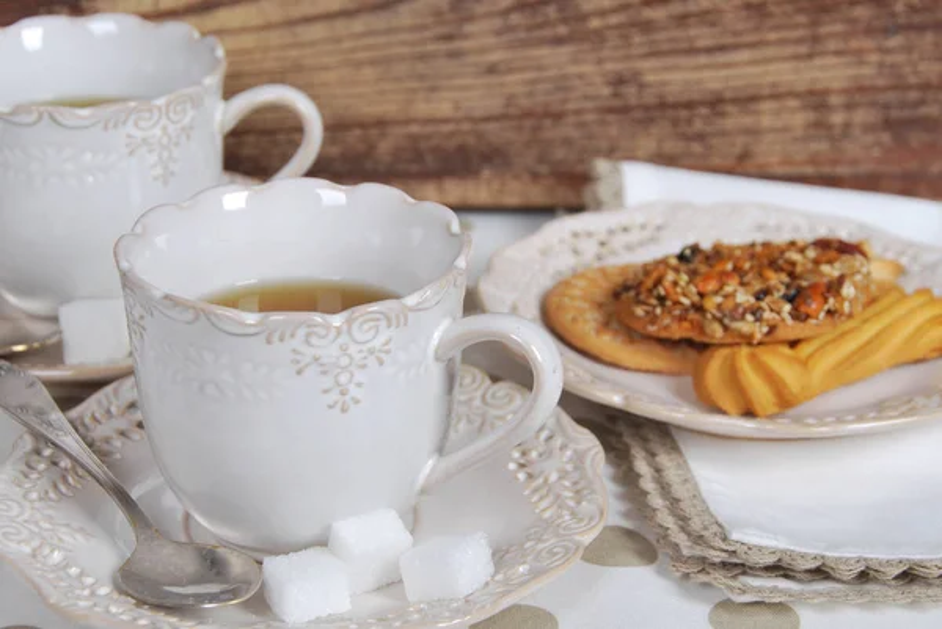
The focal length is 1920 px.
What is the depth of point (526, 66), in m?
0.684
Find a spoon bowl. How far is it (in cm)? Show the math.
Location: (182, 571)
Opposite edges: (115, 573), (259, 578)
Size in pixels = sqrt((259 - 115)^2 + (578 - 573)^2) = 144 px
Real size ≈ 3.4 cm
Distance = focal length * real size / size in pixels = 1920 * 3.4 / 144 = 45.3 cm
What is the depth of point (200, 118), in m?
0.567
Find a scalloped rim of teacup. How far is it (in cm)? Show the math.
Location: (278, 316)
Opposite edges: (115, 256), (470, 253)
Size in pixels = sqrt((470 - 115)^2 + (256 - 253)^2) = 355 px
Real size ≈ 8.4 cm
Distance = focal length * real size / size in pixels = 1920 * 8.4 / 355 = 45.4 cm
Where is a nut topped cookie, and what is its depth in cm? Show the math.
Location: (748, 292)
Opposite edges: (616, 308), (870, 279)
Size in pixels = sqrt((870 - 616)^2 + (308 - 279)^2) = 256 px
Real size ≈ 7.6 cm
Distance = focal length * real size / size in pixels = 1920 * 7.6 / 256 = 57.0 cm
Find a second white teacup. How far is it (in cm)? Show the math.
Location: (310, 370)
Opposite edges: (131, 327), (558, 399)
Size in pixels = sqrt((558 - 131)^2 + (399 - 327)^2) = 433 px
Real size ≈ 10.2 cm
Distance = focal length * real size / size in pixels = 1920 * 10.2 / 433 = 45.2 cm
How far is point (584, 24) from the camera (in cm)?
67.4
